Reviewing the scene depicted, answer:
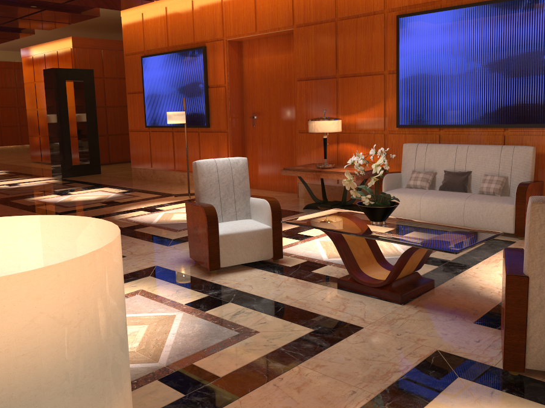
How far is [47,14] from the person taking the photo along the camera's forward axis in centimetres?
967

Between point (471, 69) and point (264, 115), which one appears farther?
point (264, 115)

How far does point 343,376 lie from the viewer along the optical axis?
2868 millimetres

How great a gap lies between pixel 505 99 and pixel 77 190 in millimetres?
7646

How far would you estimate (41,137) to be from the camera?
16.1m

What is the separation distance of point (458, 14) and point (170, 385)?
5461mm

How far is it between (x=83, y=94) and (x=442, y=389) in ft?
38.2

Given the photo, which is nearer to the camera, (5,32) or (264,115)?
(264,115)

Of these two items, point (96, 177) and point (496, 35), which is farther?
point (96, 177)

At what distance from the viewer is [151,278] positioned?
15.3 ft

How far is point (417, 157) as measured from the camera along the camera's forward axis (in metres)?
6.69

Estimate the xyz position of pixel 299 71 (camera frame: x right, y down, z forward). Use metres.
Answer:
(0.42, -2.04, 8.12)

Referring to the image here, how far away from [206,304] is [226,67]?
241 inches

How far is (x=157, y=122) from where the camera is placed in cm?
1074

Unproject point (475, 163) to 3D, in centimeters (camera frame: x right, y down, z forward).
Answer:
(235, -47, 618)

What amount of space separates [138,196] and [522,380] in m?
7.45

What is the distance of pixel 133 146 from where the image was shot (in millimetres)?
11533

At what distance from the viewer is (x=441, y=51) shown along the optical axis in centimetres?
650

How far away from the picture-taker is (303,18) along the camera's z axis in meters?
7.92

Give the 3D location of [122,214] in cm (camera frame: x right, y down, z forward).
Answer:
(-214, 14, 765)

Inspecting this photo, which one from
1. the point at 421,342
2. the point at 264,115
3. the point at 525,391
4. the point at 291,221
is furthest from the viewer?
the point at 264,115

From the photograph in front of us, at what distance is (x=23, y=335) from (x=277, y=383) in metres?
2.47

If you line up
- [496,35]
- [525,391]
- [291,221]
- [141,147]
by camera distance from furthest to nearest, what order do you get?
[141,147] → [496,35] → [291,221] → [525,391]
